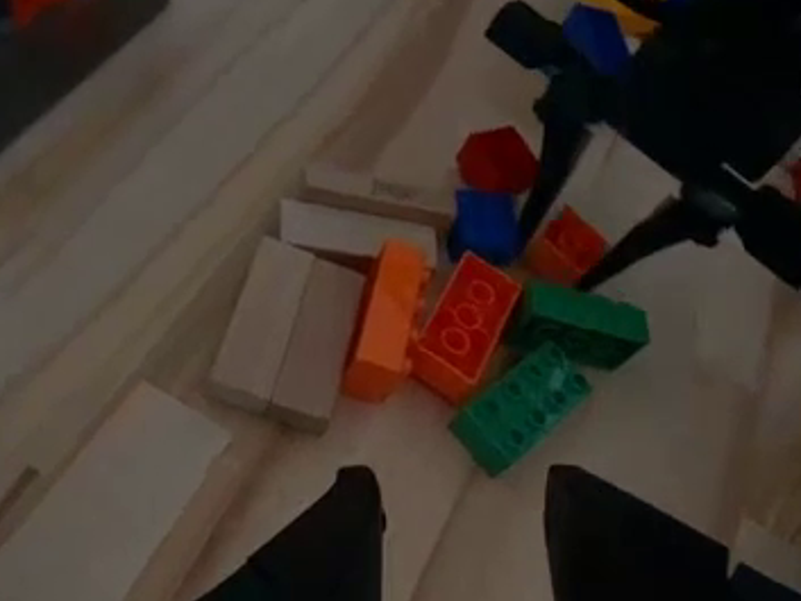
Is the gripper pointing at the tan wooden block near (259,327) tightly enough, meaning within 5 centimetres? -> no
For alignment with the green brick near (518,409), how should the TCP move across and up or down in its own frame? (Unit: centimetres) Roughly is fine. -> The alignment correction needed for the green brick near (518,409) in the gripper's frame is 4 centimetres to the right and 7 centimetres down.
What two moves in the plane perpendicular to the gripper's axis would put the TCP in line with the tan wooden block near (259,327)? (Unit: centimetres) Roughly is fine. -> The sideways and vertical offset from the gripper's axis to the tan wooden block near (259,327) is 7 centimetres to the left and 3 centimetres down.
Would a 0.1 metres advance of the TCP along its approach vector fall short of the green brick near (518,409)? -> yes
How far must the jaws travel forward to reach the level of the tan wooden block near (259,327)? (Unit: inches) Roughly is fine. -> The forward distance from the fingertips along the tool axis to the tan wooden block near (259,327) is 8 inches.
